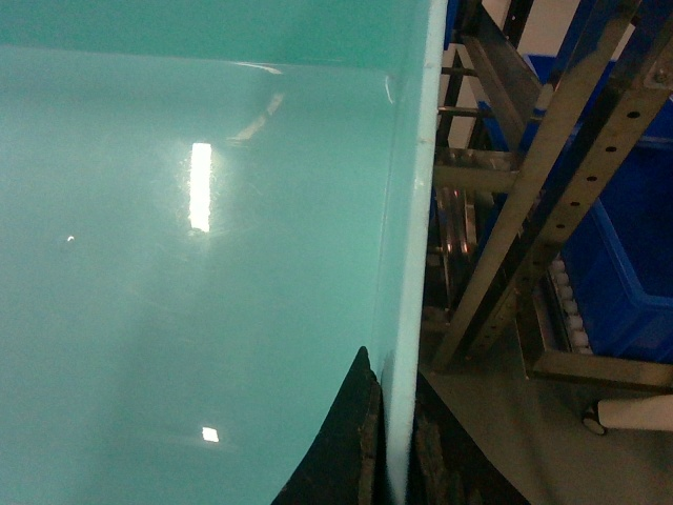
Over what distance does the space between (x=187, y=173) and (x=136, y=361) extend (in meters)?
0.085

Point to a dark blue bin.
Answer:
[631,263]

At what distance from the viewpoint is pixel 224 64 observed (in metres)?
0.202

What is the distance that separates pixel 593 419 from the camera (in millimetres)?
922

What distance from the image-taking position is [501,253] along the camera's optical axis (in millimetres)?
657

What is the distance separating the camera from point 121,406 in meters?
0.171

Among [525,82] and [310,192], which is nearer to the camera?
[310,192]

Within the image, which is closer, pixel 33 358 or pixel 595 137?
pixel 33 358

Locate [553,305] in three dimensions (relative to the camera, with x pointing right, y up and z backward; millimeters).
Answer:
(397, -82, -796)

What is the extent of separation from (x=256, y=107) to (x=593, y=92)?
1.305ft

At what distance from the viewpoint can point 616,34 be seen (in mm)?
379

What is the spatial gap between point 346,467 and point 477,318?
0.873 metres

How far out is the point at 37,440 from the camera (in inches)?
6.66

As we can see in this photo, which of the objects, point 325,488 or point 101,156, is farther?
point 101,156

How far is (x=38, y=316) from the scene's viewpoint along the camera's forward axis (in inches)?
7.20

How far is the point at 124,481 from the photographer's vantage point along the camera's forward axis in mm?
163

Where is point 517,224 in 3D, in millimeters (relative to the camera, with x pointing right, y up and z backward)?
(246, 53, -596)

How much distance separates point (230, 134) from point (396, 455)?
165 mm
